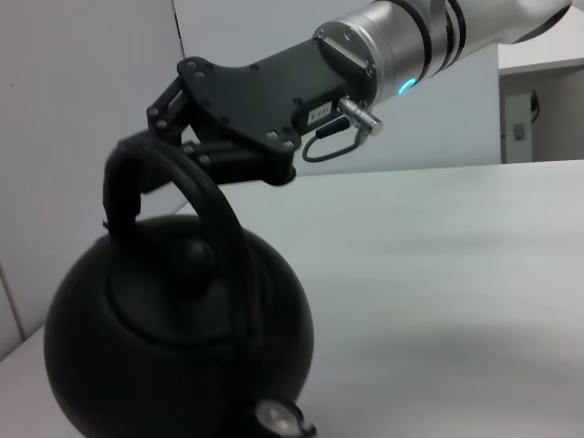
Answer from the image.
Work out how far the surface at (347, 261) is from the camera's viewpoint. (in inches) That's 23.9 inches.
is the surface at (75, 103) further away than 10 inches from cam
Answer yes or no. yes
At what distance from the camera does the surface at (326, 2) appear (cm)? It's about 79.1 centimeters away.
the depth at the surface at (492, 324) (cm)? Looks like 47.1 centimeters.
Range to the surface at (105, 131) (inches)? That's 27.1 inches.
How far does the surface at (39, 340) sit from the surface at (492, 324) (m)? About 0.377 meters.
